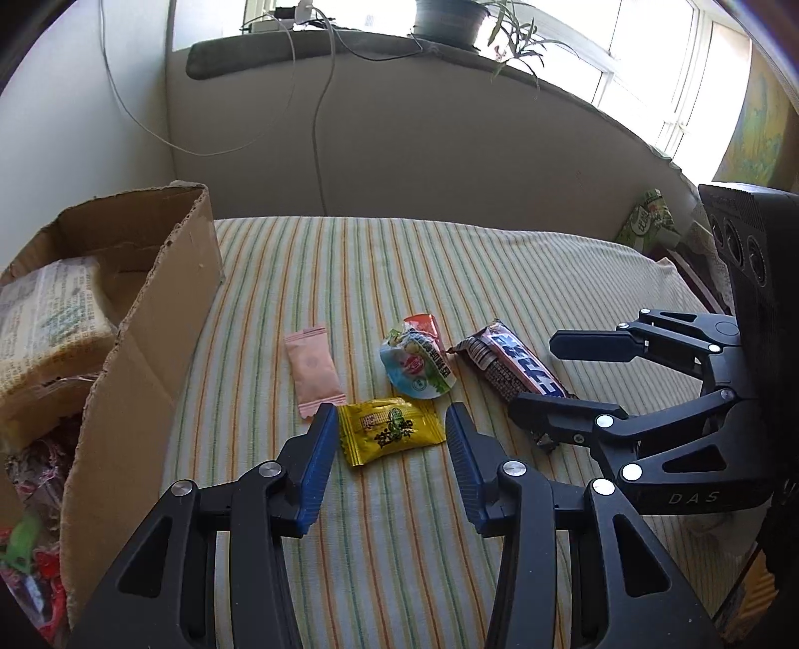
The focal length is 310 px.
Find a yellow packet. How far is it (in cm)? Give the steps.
Position in the image: (375, 429)
Edge pixels: (381, 398), (396, 451)
Apparent size = sqrt((396 - 381)^2 + (451 - 398)^2) = 55 px
Real size: about 2.4 cm
Distance from the camera = focal length * real size / apparent size = 310 * 2.4 / 55 = 13.5 cm
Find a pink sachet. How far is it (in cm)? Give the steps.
Position in the image: (317, 386)
Edge pixels: (293, 377), (334, 365)
Apparent size = sqrt((334 - 293)^2 + (377 - 365)^2) = 43 px
Real size: about 2.0 cm
Distance from the camera = focal length * real size / apparent size = 310 * 2.0 / 43 = 14.4 cm
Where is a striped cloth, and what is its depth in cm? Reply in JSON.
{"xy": [392, 566], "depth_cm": 9.3}
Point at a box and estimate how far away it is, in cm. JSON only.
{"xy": [154, 244], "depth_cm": 15.3}
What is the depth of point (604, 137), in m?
0.49
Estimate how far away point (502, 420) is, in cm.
14.5
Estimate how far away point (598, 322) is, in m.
0.21
